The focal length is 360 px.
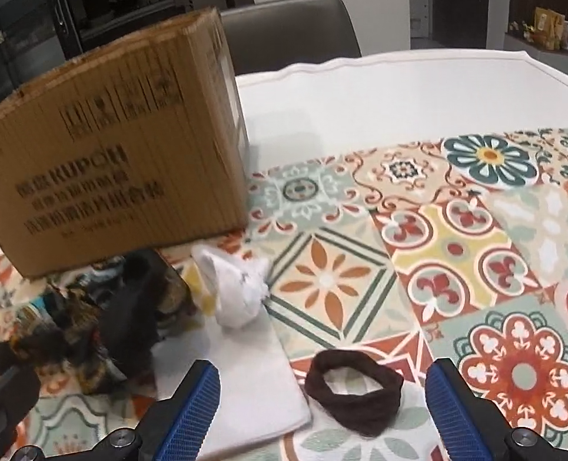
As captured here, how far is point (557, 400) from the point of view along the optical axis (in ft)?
0.445

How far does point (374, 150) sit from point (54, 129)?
0.883ft

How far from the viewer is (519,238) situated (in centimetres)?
22.1

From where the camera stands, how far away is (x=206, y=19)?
0.213m

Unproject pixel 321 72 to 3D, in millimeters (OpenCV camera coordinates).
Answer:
(52, -243, 517)

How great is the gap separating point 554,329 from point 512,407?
0.196ft

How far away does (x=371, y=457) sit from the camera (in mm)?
144

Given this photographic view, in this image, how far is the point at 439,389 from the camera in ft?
0.309

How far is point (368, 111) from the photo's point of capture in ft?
1.290

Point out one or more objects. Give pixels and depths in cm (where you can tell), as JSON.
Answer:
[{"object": "patterned tablecloth", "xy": [522, 275], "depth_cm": 19.9}, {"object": "dark brown hair band", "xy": [353, 390]}, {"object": "folded white cloth", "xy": [252, 393], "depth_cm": 17.6}]

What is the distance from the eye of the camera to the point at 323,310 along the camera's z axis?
21.2 centimetres

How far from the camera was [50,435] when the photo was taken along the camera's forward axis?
175 millimetres

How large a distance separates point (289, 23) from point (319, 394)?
0.615 meters

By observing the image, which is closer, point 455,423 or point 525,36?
point 455,423

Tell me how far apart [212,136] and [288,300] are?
11.2cm

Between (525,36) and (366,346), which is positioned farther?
(525,36)

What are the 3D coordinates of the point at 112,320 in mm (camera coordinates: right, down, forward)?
(-90, 44, 168)

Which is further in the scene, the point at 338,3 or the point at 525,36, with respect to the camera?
the point at 525,36
